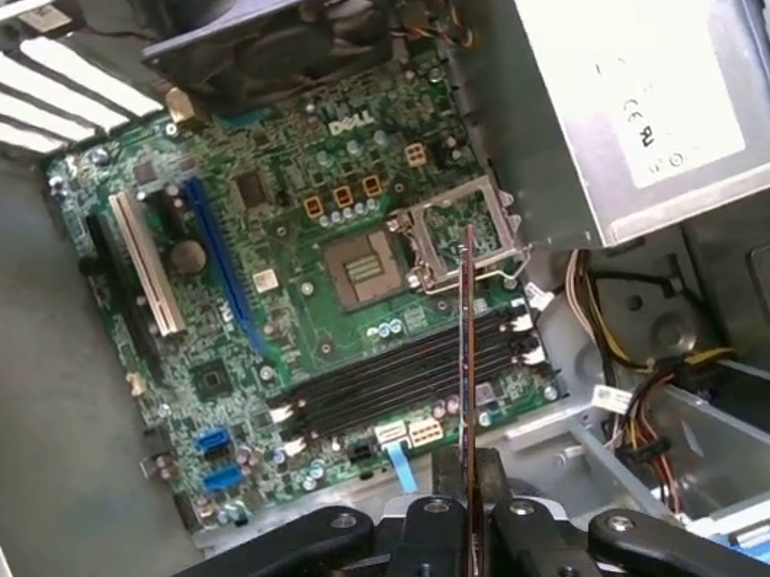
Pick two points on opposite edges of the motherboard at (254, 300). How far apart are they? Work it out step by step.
Physical size ≈ 24.7 cm
Edges: (116, 347), (511, 215)
Apparent size = √((511 − 116)² + (347 − 215)²) = 416 px
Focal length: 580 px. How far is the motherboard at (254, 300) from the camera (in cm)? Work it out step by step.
Distance = focal length × physical size ÷ apparent size = 580 × 24.7 ÷ 416 = 34.4 cm
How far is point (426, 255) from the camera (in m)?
0.337
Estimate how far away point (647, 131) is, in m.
0.203
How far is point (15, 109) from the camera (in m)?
0.273
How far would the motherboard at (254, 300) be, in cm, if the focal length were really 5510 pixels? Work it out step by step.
Distance = focal length × physical size ÷ apparent size = 5510 × 24.7 ÷ 416 = 327.2 cm
